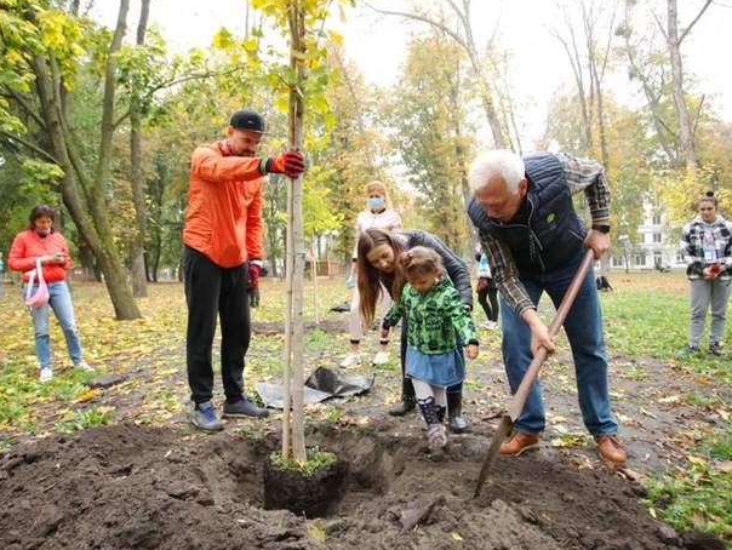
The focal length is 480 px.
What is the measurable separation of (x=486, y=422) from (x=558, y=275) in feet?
4.51

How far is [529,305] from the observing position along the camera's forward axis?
276cm

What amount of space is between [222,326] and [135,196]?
11.2 metres

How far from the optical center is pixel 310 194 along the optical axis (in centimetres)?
862

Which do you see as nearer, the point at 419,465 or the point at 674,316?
the point at 419,465

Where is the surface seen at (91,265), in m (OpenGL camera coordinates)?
(-17.07, 0.57, -30.23)

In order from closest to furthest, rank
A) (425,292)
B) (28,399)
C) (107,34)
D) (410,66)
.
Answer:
(425,292) → (28,399) → (107,34) → (410,66)

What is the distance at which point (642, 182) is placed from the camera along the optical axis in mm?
32468

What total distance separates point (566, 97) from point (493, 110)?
51.1 ft

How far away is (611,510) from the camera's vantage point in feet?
7.53

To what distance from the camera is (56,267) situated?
5445mm

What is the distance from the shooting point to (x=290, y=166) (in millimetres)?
2396

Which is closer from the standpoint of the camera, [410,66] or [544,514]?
[544,514]

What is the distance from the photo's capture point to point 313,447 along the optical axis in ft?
9.99

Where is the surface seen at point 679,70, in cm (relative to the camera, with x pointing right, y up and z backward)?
(945, 616, -1445)

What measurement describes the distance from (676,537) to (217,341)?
678 cm

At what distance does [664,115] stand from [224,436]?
31.2 m

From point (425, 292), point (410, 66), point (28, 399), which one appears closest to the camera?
point (425, 292)

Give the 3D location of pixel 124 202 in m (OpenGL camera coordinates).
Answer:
(-10.72, 3.20, -21.53)

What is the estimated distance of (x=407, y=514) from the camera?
2135 millimetres

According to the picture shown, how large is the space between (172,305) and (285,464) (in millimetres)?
12054

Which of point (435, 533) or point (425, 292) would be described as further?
point (425, 292)

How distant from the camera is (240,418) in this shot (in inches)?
150
